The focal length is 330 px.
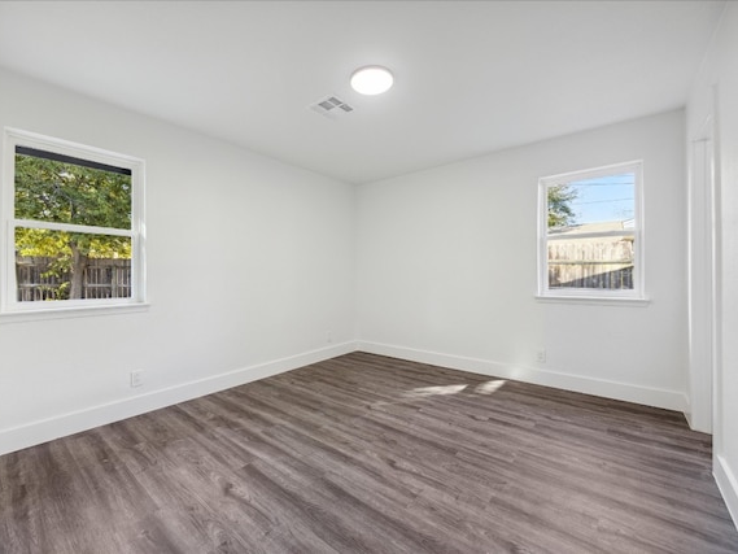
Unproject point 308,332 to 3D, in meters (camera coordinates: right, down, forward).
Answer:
(-0.85, 0.77, 4.52)

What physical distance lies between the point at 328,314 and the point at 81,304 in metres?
2.88

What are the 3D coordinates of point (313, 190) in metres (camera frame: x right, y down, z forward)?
(-0.79, -1.21, 4.60)

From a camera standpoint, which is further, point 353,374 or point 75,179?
point 353,374

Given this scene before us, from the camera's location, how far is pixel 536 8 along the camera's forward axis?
1818mm

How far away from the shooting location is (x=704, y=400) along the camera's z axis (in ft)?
8.64

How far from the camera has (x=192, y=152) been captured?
3219 millimetres

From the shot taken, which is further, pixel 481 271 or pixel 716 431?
pixel 481 271

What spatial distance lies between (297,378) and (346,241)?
2.23m

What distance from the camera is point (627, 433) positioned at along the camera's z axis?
102 inches

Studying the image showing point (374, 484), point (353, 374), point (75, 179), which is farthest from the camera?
point (353, 374)

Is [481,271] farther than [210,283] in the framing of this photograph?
Yes

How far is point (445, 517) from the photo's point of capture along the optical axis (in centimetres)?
170

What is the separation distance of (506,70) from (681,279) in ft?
7.80

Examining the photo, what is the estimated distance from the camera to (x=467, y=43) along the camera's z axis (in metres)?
2.07

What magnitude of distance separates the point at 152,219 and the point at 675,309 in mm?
4729

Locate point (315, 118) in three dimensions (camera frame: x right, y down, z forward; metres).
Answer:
(-0.50, -1.45, 3.03)

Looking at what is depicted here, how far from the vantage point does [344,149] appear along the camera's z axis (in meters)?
3.81

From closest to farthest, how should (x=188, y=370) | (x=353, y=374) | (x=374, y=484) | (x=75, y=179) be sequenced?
1. (x=374, y=484)
2. (x=75, y=179)
3. (x=188, y=370)
4. (x=353, y=374)

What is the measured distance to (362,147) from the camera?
147 inches

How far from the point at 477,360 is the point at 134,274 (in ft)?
12.5

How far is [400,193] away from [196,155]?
2684mm

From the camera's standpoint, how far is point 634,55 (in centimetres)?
225
